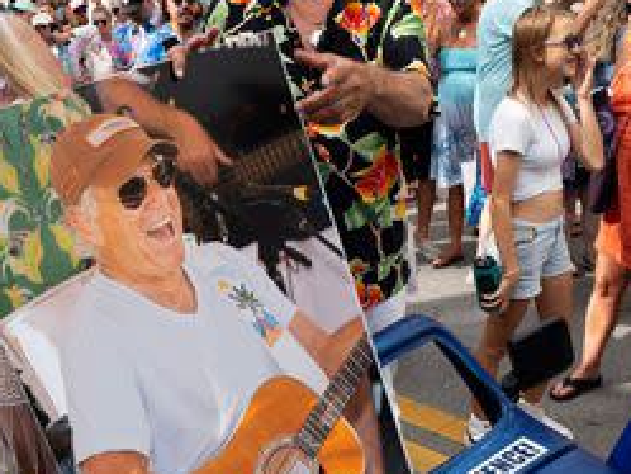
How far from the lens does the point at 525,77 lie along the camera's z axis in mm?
3731

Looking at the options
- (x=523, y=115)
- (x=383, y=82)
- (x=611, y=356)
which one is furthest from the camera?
(x=611, y=356)

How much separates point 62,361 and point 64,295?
124 mm

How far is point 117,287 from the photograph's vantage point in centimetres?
152

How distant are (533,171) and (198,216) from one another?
2423 mm

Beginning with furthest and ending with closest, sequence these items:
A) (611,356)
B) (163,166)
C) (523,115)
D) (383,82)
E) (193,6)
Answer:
(193,6) → (611,356) → (523,115) → (383,82) → (163,166)

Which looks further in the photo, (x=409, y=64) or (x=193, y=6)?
(x=193, y=6)

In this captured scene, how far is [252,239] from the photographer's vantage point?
5.66 ft

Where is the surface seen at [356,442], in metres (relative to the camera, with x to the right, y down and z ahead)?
(0.08, 0.45, 1.81)

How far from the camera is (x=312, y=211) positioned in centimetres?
182

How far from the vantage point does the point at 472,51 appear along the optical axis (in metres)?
6.08

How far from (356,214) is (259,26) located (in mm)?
620

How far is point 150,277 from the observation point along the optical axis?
5.13ft

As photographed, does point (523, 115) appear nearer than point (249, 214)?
No

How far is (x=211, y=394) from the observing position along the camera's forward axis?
5.23 feet

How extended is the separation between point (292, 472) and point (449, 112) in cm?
460

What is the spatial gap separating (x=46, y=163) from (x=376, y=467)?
1.00m

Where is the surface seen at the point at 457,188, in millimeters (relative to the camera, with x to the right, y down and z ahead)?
(1055, -378, 6643)

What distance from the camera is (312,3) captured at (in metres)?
2.33

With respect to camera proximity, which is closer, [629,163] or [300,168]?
[300,168]

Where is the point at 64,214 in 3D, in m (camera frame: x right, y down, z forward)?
(-0.48, -0.04, 1.47)

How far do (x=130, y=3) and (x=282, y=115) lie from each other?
718 cm

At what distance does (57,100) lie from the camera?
1.48 meters
